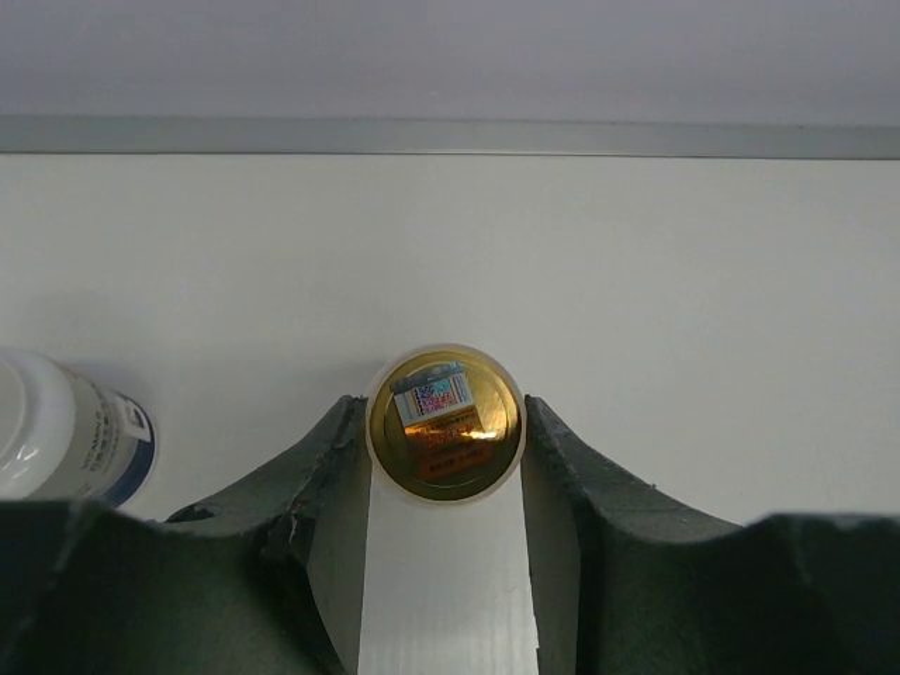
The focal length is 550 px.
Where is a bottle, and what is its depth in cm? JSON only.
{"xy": [76, 439], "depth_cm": 16.2}
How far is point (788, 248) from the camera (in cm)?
27.6
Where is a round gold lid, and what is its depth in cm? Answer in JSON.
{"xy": [445, 411], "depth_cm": 13.2}
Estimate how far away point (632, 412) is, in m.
0.24
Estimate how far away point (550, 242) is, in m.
0.27
